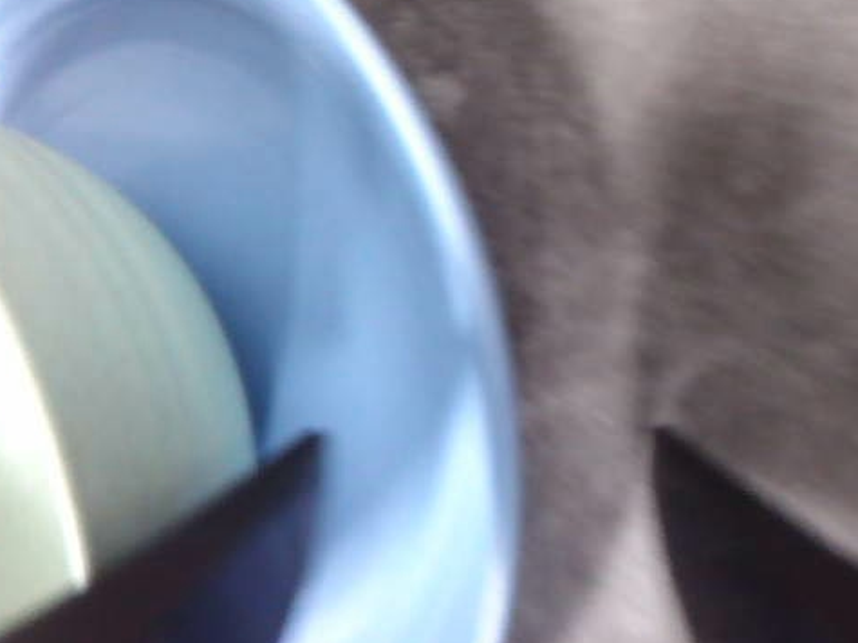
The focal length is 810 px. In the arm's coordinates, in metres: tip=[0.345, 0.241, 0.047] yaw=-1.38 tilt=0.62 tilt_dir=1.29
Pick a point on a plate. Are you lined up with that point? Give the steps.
Plate: at (93, 0)
Going straight down, the gripper lands at: (515, 440)
Offset right in the picture ≈ -0.091 m
Offset up in the picture ≈ 0.076 m
Picture right, in the arm's axes = (cos(yaw), sin(yaw)) = (cos(-1.38), sin(-1.38)) = (0.190, -0.982)
Picture up, in the arm's axes = (-sin(yaw), cos(yaw)) = (0.982, 0.190)
Move = offset right × picture right + offset up × picture up = -0.091 × (0.190, -0.982) + 0.076 × (0.982, 0.190) = (0.057, 0.104) m
New position = tip + move = (0.345, 0.241) + (0.057, 0.104) = (0.402, 0.345) m
Length of the move = √(0.057² + 0.104²) = 0.119 m
Lined up (within 0.02 m)? 0.119 ≥ 0.02, so no
